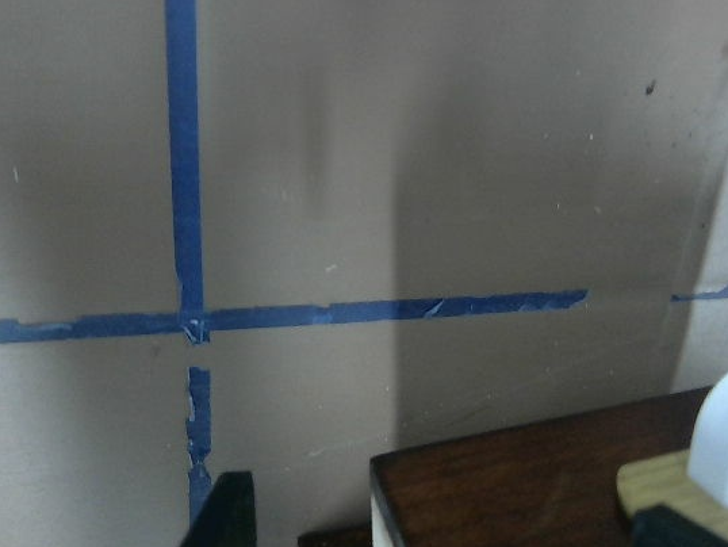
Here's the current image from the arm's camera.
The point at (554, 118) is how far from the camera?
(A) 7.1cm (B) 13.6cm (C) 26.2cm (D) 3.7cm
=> C
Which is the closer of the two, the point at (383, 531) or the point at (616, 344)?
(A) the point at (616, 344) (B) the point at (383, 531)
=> B
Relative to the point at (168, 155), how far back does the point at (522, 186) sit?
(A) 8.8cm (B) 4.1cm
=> B
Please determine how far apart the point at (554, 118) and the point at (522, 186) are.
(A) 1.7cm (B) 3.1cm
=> B
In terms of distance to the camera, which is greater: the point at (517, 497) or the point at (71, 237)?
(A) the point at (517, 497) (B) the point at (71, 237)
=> B
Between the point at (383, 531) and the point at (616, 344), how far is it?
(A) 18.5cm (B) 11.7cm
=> A
